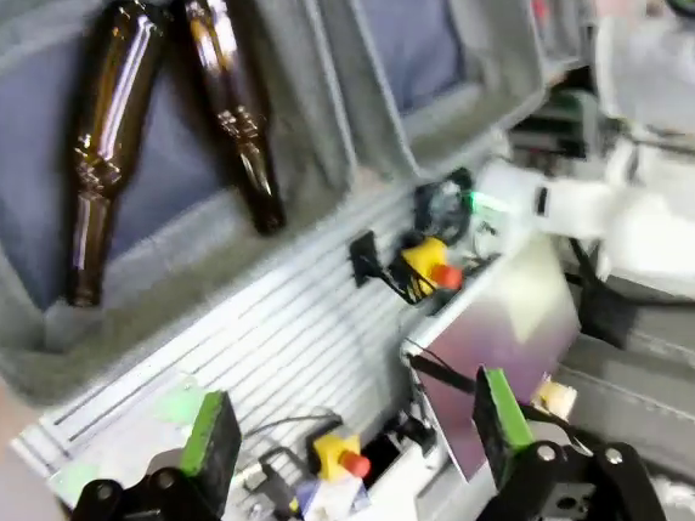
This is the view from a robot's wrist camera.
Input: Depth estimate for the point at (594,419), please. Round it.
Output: 253 centimeters
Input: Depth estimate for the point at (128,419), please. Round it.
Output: 46 centimeters
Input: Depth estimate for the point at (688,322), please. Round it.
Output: 280 centimeters
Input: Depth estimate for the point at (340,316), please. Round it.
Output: 69 centimeters
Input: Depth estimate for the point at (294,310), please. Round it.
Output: 62 centimeters
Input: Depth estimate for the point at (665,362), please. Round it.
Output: 262 centimeters
